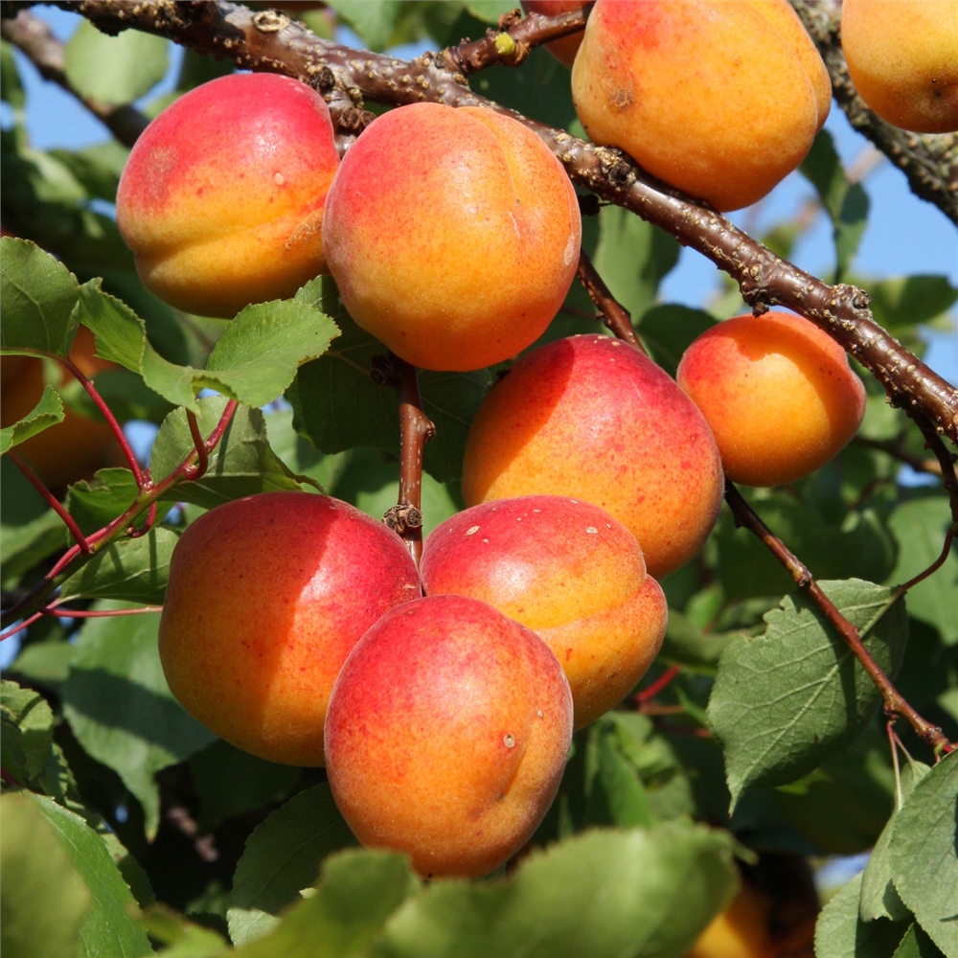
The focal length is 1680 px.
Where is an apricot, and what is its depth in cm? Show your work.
Pixel: (448, 736)
Edges: (437, 876), (458, 596)
Size in the image = √((458 - 437)² + (876 - 596)²) = 281 px
Actual size ≈ 4.6 cm
Depth = focal length × actual size / size in the image = 1680 × 4.6 / 281 = 27.5 cm
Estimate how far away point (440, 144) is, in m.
0.310
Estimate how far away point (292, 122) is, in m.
0.332
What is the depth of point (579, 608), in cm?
29.4
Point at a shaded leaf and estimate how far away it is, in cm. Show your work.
Pixel: (128, 705)
Edges: (100, 605), (155, 832)
Size in the image = √((155 - 100)² + (832 - 605)²) = 234 px
Actual size ≈ 5.9 cm
Depth = focal length × actual size / size in the image = 1680 × 5.9 / 234 = 42.4 cm
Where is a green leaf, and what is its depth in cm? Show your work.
Pixel: (802, 685)
Edges: (727, 779), (888, 589)
Size in the image = √((888 - 727)² + (779 - 589)²) = 249 px
Actual size ≈ 5.2 cm
Depth = focal length × actual size / size in the image = 1680 × 5.2 / 249 = 35.1 cm
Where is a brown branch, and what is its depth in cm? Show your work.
Pixel: (834, 619)
Edges: (725, 485), (944, 749)
Size in the image = √((944 - 725)² + (749 - 485)²) = 343 px
Actual size ≈ 7.1 cm
Depth = focal length × actual size / size in the image = 1680 × 7.1 / 343 = 34.8 cm
